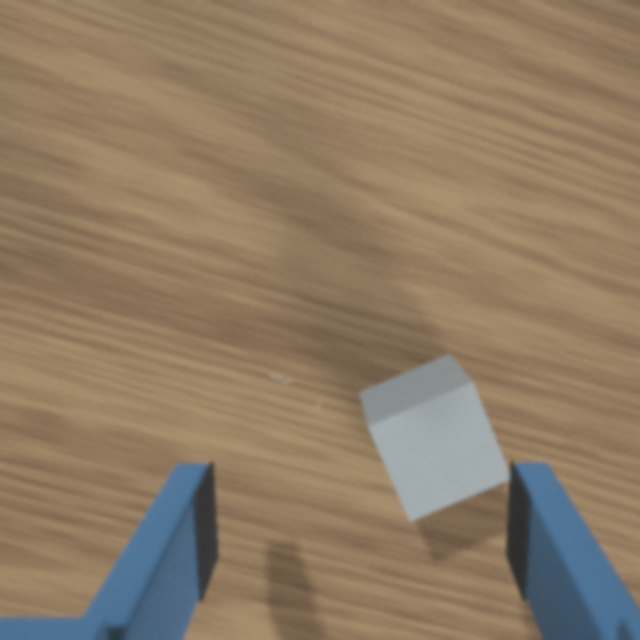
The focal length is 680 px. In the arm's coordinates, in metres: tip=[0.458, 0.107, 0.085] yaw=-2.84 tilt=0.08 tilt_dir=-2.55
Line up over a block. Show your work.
Block: at (432, 436)
Where the gripper would land: (349, 438)
Gap right in the image: about 0.018 m
Gap up in the image: about 0.010 m
Image right, in the arm's axes = (cos(yaw), sin(yaw)) = (cos(-2.84), sin(-2.84)) = (-0.955, -0.297)
Image up, in the arm's axes = (-sin(yaw), cos(yaw)) = (0.297, -0.955)
Move = gap right * image right + gap up * image up = 0.018 * (-0.955, -0.297) + 0.010 * (0.297, -0.955) = (-0.014, -0.015) m
Goal = tip + move = (0.458, 0.107) + (-0.014, -0.015) = (0.444, 0.092) m
Length of the move = sqrt((-0.014)^2 + (-0.015)^2) = 0.021 m
Lined up already (within 0.02 m)? 0.021 >= 0.02, so no
